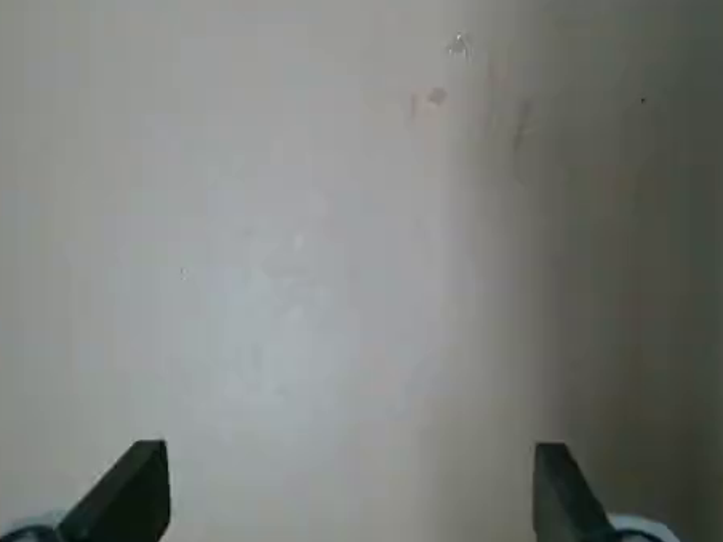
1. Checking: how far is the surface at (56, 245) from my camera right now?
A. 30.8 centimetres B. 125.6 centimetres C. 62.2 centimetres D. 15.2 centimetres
C
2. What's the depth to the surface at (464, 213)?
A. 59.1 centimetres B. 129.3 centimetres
A
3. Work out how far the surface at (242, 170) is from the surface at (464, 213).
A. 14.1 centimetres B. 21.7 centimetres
B
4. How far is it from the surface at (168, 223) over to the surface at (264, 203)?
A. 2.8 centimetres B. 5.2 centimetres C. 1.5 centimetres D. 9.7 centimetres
D
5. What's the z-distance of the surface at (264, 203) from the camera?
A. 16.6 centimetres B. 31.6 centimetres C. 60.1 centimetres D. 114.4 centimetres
C
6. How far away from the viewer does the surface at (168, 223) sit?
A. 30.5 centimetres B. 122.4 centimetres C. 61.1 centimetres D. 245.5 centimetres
C
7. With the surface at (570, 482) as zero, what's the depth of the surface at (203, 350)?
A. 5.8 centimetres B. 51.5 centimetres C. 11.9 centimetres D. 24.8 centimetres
B
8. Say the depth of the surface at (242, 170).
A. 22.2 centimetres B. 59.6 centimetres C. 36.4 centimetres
B
